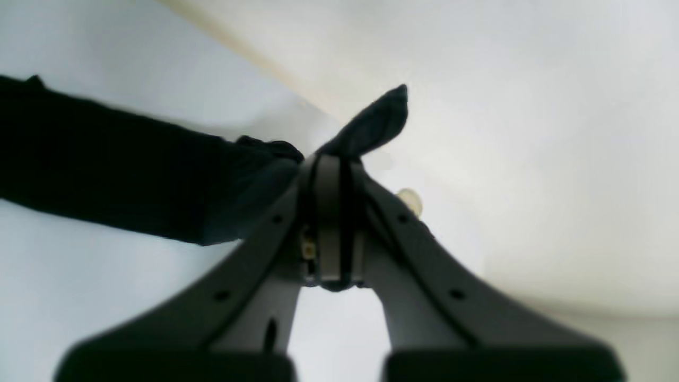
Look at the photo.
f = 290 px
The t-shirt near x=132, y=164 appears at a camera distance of 40 cm.
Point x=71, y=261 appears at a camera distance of 35 cm.
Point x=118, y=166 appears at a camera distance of 39 cm.
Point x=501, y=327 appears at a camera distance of 5 cm.
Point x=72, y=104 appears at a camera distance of 39 cm.
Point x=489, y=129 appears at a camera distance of 56 cm.
